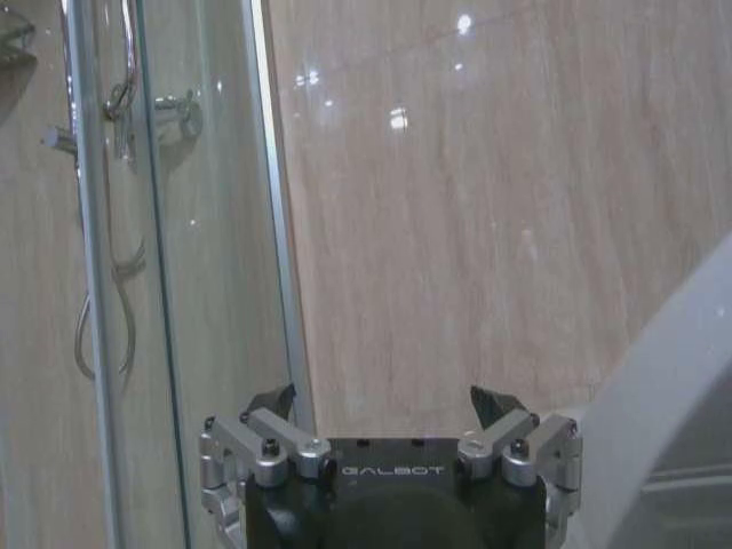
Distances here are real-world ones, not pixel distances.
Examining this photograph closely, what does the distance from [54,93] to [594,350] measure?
52.67 inches

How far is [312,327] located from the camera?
80.2 cm

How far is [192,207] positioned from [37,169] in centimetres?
72.7

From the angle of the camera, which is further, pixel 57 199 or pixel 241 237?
pixel 57 199

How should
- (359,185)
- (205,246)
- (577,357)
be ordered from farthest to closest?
(359,185)
(577,357)
(205,246)

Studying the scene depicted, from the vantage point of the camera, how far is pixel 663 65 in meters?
0.700

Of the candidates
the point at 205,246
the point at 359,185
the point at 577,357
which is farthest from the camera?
the point at 359,185

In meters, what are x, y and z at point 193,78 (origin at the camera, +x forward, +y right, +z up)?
(0.590, -0.280, 0.250)

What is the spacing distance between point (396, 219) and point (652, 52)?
555 mm

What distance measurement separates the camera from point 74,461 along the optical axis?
2.905 feet

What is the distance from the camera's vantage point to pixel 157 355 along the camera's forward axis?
432 mm

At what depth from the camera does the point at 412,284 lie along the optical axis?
0.771m

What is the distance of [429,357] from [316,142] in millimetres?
437

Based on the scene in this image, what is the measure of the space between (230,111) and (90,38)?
321 millimetres

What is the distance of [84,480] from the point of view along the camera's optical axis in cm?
87.7

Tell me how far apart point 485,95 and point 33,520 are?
129.9cm

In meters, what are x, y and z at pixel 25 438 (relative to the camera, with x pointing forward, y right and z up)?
(0.919, -0.852, -0.285)

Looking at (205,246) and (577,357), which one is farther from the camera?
(577,357)

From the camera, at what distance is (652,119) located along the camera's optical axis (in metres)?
0.698

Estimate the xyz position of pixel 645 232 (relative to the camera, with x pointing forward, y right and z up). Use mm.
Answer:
(687, 524, 75)

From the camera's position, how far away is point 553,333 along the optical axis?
0.710 metres

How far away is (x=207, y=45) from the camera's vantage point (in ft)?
2.181
